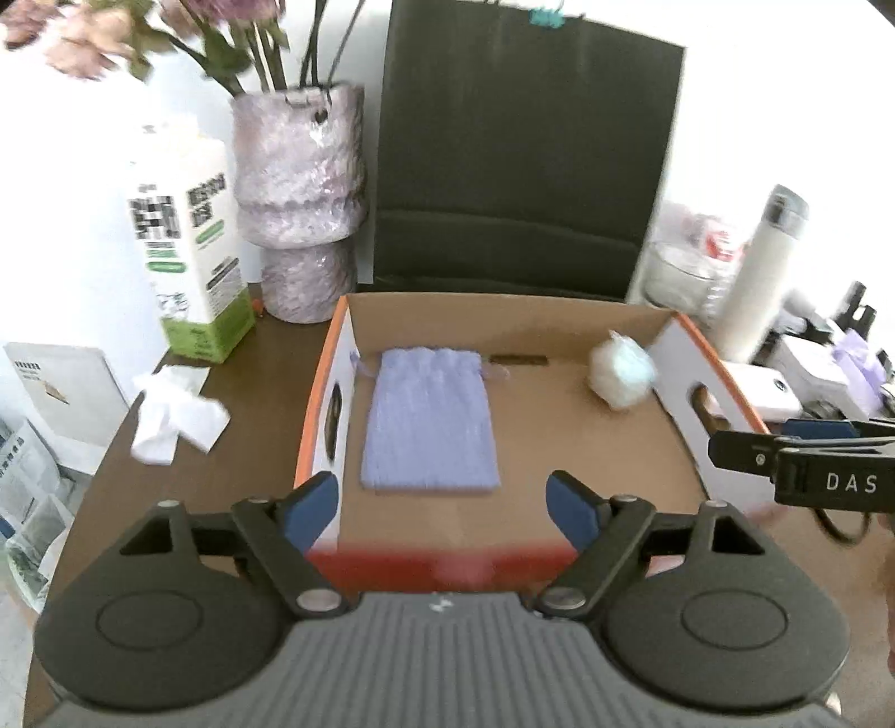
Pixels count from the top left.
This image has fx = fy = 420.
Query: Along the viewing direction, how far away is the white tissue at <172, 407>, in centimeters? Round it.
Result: 30 cm
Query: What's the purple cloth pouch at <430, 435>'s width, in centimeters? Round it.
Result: 10 cm
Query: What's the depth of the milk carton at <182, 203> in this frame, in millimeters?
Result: 262 mm
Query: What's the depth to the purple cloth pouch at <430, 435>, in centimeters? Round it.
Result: 31 cm
